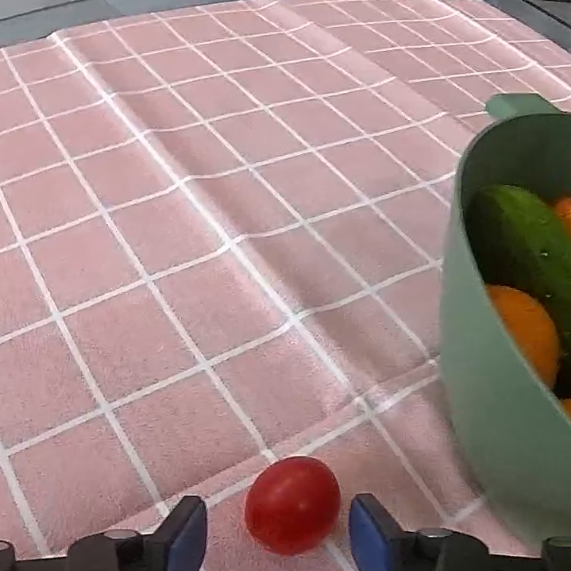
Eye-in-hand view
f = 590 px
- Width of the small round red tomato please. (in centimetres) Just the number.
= 2.9
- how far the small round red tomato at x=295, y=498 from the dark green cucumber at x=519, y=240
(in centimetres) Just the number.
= 11.0
